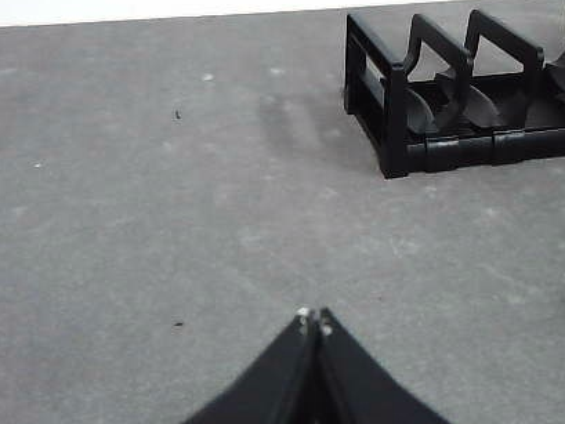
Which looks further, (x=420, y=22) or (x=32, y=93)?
(x=32, y=93)

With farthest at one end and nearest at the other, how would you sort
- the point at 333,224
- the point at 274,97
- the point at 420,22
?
the point at 274,97, the point at 420,22, the point at 333,224

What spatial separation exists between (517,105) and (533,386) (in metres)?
0.249

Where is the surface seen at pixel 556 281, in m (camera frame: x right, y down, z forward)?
(0.145, 0.037, 0.326)

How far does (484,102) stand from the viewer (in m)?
0.448

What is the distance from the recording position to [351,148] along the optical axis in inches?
18.02

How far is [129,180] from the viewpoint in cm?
42.7

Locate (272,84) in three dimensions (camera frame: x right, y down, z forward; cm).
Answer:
(-0.9, -11.5, 56.6)

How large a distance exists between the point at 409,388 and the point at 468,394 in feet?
0.083

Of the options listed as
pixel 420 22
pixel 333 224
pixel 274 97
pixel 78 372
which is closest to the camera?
pixel 78 372

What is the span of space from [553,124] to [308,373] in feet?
1.377

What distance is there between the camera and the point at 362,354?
107 millimetres

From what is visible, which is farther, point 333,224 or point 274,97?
point 274,97

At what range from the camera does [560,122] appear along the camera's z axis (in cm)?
46.7

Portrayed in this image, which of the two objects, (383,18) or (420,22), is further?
(383,18)

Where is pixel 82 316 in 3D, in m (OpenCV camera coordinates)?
(-0.098, 0.052, 0.317)

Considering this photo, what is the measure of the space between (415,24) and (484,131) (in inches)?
4.43

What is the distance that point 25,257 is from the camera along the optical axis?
0.359 meters

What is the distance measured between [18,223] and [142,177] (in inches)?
3.24

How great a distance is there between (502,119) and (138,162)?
25.9cm

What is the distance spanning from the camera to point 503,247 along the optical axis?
13.82 inches

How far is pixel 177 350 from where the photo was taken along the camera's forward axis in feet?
0.971

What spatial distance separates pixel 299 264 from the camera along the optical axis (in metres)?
0.346
